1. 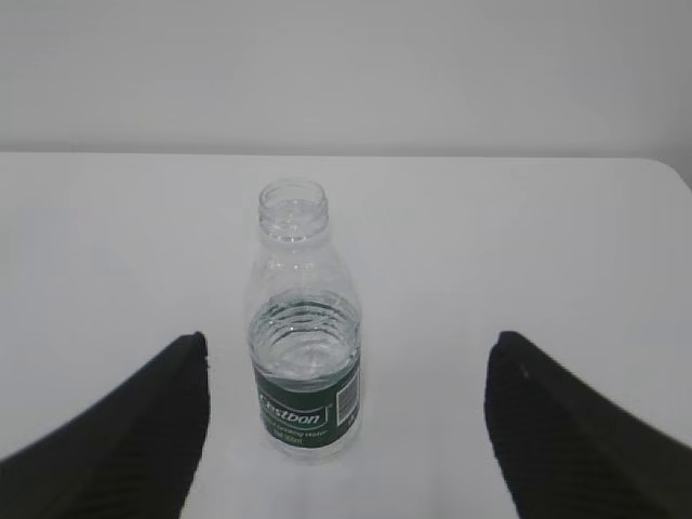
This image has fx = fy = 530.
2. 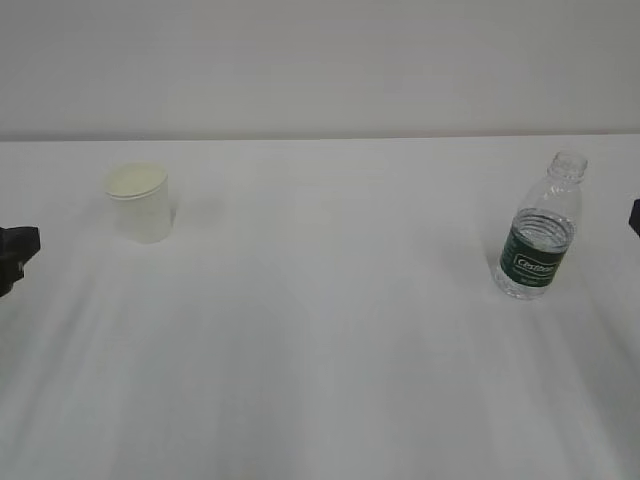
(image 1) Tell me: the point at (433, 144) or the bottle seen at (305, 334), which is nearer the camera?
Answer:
the bottle seen at (305, 334)
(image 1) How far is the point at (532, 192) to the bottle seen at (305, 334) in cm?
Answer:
35.0 centimetres
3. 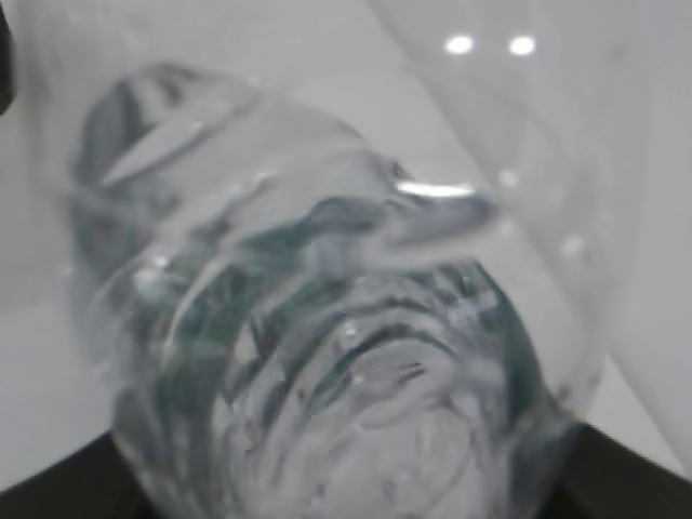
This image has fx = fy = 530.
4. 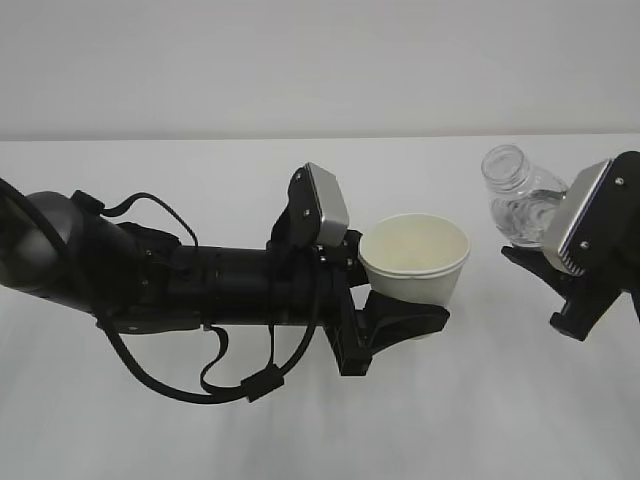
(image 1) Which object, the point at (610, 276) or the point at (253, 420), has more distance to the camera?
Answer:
the point at (610, 276)
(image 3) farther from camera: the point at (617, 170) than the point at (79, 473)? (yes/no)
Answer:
yes
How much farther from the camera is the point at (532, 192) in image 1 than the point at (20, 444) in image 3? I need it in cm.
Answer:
32.7 centimetres
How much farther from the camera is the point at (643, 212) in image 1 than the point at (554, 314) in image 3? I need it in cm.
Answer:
7.3 centimetres
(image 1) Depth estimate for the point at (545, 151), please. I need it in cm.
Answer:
59.3 centimetres
